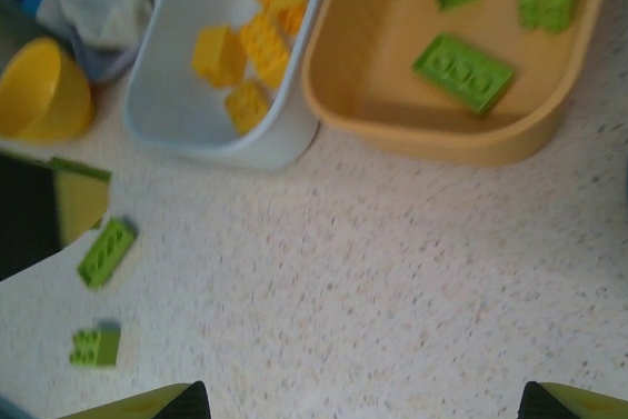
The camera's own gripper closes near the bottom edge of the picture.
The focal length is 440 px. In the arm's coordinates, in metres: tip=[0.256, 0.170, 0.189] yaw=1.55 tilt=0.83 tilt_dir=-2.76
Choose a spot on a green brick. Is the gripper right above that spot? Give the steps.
Green brick: pixel (470, 75)
Spot straight below the gripper: (487, 383)
Offset right in the image ≈ 0.010 m, after correcting for the viewing angle (in raw pixels, the point is left of the landing spot)
Offset up in the image ≈ 0.195 m
Image right, in the arm's axes = (cos(yaw), sin(yaw)) = (cos(1.55), sin(1.55)) = (0.021, 1.000)
Image up, in the arm's axes = (-sin(yaw), cos(yaw)) = (-1.000, 0.021)
Move = offset right × image right + offset up × image up = 0.010 × (0.021, 1.000) + 0.195 × (-1.000, 0.021) = (-0.195, 0.014) m
New position = tip + move = (0.256, 0.170) + (-0.195, 0.014) = (0.061, 0.184) m
Length of the move = √((-0.195)² + 0.014²) = 0.196 m
Lined up (within 0.02 m)? 0.196 ≥ 0.02, so no
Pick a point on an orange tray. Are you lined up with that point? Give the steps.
Orange tray: pixel (381, 17)
Spot straight below the gripper: (487, 383)
Offset right in the image ≈ -0.051 m
Offset up in the image ≈ 0.266 m
Image right, in the arm's axes = (cos(yaw), sin(yaw)) = (cos(1.55), sin(1.55)) = (0.021, 1.000)
Image up, in the arm's axes = (-sin(yaw), cos(yaw)) = (-1.000, 0.021)
Move = offset right × image right + offset up × image up = -0.051 × (0.021, 1.000) + 0.266 × (-1.000, 0.021) = (-0.267, -0.045) m
New position = tip + move = (0.256, 0.170) + (-0.267, -0.045) = (-0.011, 0.125) m
Length of the move = √((-0.267)² + (-0.045)²) = 0.271 m
Lined up (within 0.02 m)? 0.271 ≥ 0.02, so no
